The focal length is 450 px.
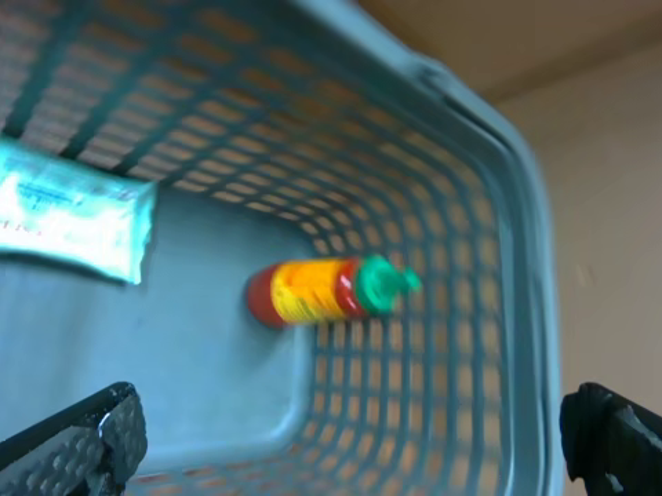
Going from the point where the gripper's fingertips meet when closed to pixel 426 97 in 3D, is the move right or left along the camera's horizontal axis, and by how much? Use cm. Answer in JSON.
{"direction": "right", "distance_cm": 5.1}

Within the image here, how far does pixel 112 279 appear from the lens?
1.188 feet

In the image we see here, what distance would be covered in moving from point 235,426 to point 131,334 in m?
0.127

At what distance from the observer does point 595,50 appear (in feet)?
1.428

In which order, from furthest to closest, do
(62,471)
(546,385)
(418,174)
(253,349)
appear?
(253,349) > (418,174) > (546,385) > (62,471)

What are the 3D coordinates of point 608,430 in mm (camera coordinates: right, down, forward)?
(52, 34, 80)

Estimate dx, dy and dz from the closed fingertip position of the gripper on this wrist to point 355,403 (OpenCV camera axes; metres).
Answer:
(0.018, 0.112, 0.325)

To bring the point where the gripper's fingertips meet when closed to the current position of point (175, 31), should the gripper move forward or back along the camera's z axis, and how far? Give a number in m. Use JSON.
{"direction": "forward", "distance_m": 0.126}

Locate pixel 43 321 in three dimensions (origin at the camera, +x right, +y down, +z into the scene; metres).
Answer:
(-0.203, 0.052, 0.328)

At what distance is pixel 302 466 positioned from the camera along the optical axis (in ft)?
1.291

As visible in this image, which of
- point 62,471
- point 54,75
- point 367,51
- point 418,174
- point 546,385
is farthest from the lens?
point 418,174

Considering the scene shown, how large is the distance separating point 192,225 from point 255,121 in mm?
150

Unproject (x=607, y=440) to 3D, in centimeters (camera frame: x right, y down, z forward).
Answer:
(5.2, 3.6, 8.1)

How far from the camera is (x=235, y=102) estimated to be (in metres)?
0.276

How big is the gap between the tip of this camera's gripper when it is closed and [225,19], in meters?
0.191

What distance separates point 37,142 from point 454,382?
35.6 centimetres

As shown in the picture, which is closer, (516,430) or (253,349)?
(516,430)

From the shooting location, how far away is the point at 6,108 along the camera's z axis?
0.282 m

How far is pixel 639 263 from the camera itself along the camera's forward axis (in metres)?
0.456

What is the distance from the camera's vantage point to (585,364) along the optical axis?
479 millimetres

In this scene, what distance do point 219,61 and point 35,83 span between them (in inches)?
4.28

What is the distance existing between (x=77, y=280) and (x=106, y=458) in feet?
0.982

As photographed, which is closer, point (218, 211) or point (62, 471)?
point (62, 471)

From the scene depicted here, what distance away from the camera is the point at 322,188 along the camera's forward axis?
0.392m

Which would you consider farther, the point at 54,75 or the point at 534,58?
the point at 534,58

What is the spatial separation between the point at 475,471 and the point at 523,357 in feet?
0.306

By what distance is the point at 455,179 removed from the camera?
35.9 centimetres
